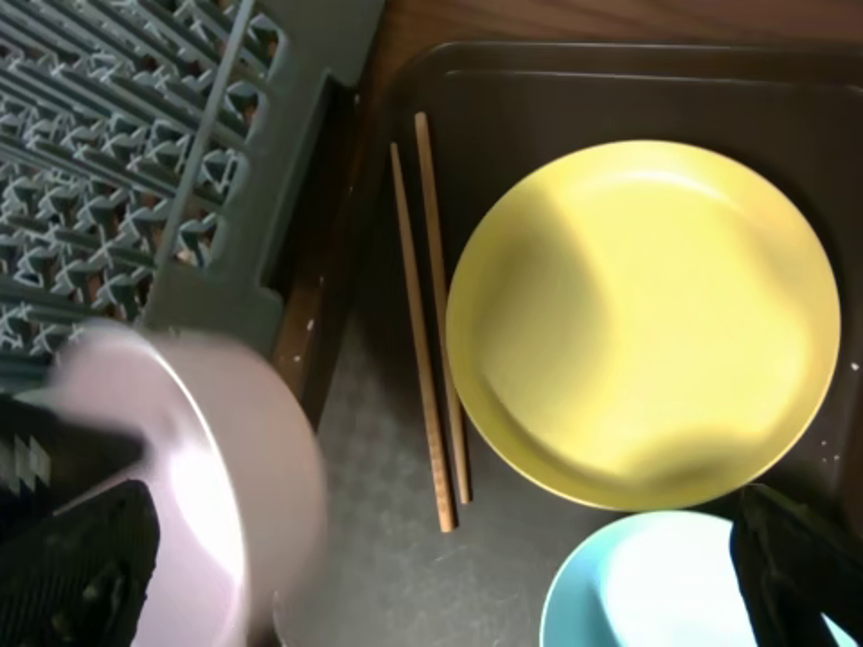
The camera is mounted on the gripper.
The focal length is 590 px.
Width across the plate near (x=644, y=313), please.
19 cm.
